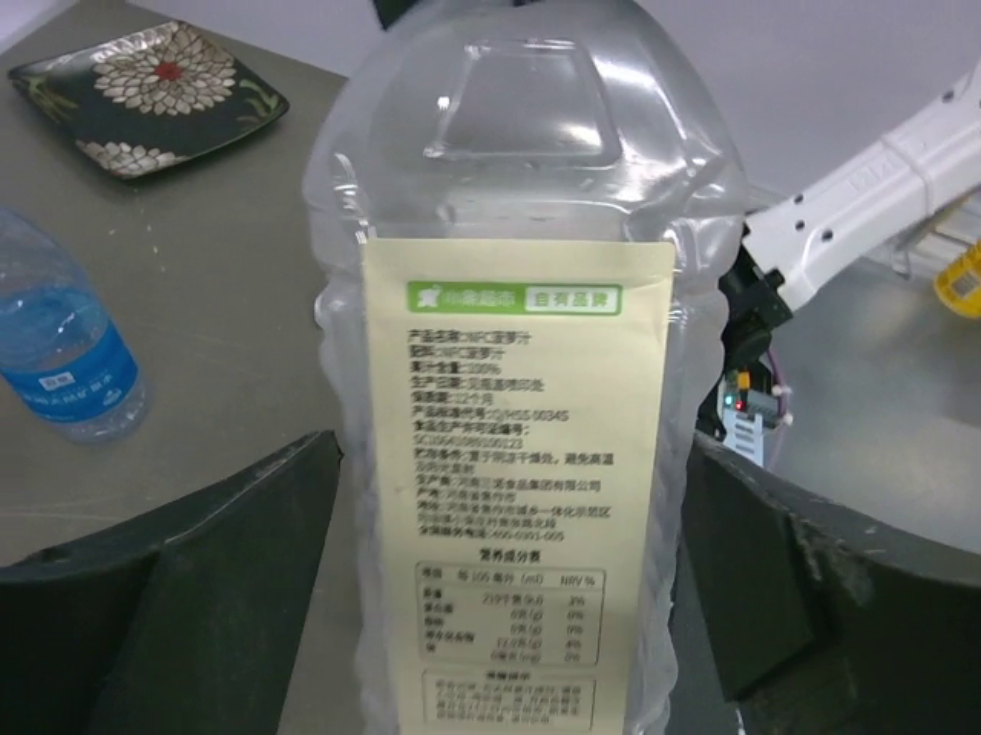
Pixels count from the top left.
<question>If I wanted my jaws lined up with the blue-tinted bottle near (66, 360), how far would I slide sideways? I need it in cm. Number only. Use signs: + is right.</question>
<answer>-25.0</answer>
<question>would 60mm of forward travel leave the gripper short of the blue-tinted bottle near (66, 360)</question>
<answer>Yes</answer>
